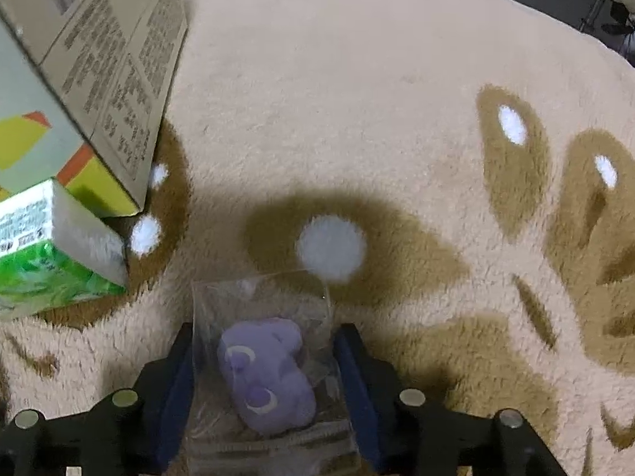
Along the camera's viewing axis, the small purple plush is 10.4 cm out.
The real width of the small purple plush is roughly 2.5 cm.
